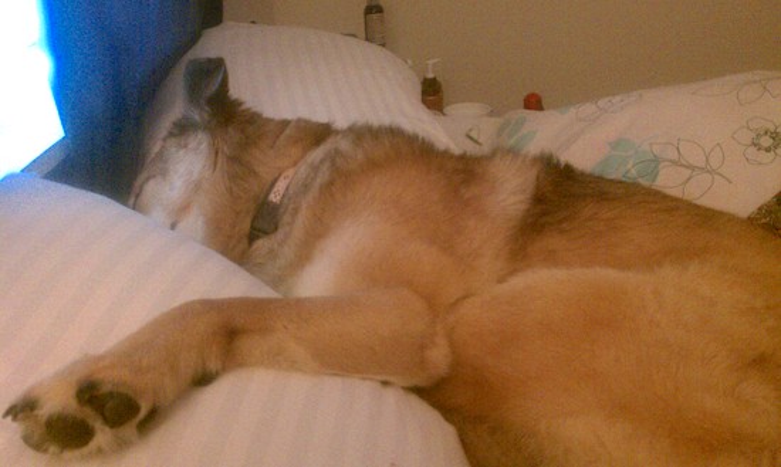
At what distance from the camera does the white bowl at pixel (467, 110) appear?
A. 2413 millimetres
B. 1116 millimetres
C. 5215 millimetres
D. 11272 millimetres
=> A. 2413 millimetres
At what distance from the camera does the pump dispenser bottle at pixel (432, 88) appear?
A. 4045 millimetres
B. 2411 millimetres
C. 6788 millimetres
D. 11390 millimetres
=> B. 2411 millimetres
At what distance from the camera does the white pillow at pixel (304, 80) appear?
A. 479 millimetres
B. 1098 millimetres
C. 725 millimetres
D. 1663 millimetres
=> D. 1663 millimetres
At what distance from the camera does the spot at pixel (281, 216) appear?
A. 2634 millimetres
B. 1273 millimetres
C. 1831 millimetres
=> B. 1273 millimetres
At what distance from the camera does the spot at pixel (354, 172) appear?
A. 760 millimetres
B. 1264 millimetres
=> B. 1264 millimetres
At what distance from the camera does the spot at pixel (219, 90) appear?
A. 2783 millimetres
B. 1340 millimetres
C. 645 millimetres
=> B. 1340 millimetres
